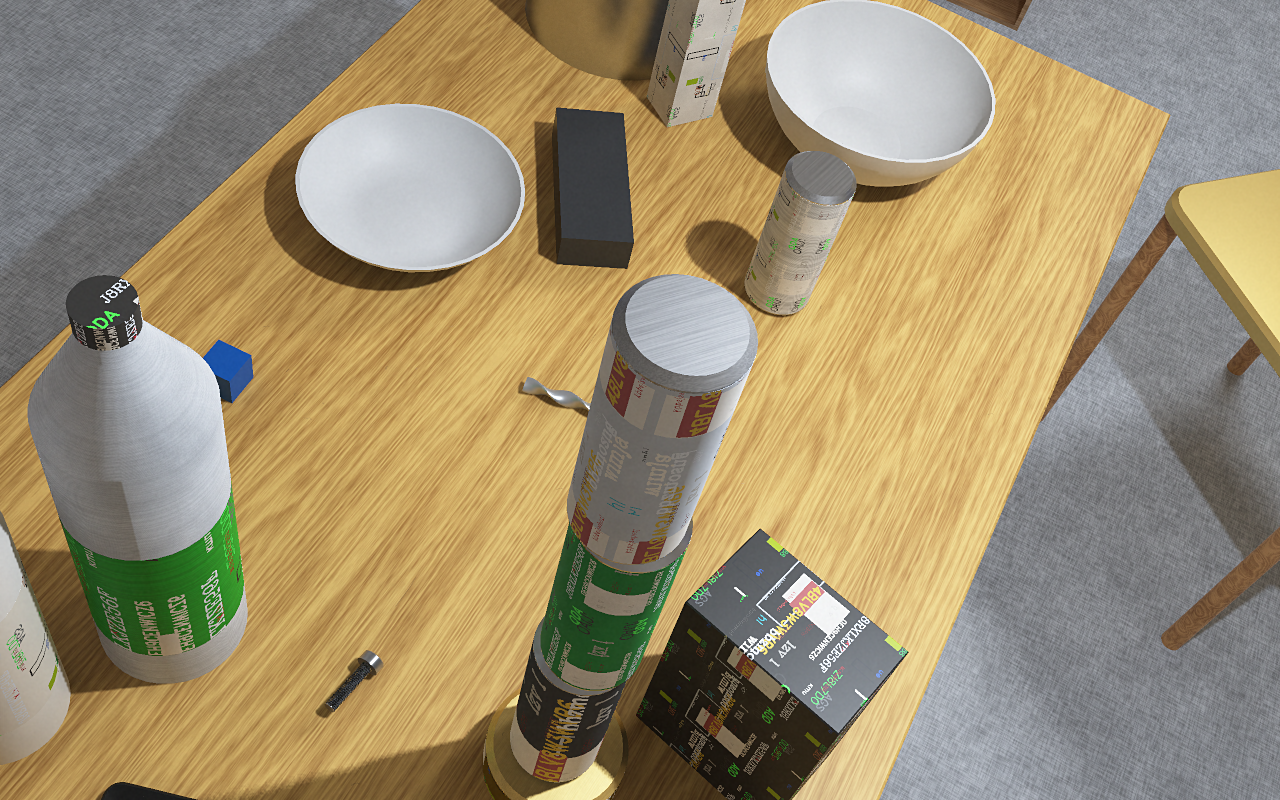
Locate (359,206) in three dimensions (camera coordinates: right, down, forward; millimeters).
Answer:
(-217, -150, 1064)

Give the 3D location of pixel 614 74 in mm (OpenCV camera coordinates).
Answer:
(-22, -283, 1199)

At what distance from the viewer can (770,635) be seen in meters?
0.74

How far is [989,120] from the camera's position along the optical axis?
114.2 cm

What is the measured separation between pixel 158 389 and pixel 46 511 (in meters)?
0.30

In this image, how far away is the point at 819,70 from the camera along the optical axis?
1225 mm

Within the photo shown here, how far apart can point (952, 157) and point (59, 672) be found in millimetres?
754

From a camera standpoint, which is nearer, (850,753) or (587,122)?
(850,753)

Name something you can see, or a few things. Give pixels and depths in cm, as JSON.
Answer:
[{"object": "bottle", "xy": [142, 486], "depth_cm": 65.0}, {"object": "can", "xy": [799, 231], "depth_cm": 99.8}]

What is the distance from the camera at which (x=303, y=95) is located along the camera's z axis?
2.16 metres

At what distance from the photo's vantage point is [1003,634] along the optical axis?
5.966 feet

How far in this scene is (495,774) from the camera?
2.615ft

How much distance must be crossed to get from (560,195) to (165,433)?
0.49 m

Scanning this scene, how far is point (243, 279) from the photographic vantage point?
1010 mm

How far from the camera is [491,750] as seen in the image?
803 millimetres

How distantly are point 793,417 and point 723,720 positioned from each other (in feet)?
0.98

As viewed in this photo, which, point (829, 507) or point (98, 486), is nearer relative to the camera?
point (98, 486)

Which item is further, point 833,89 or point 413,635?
point 833,89
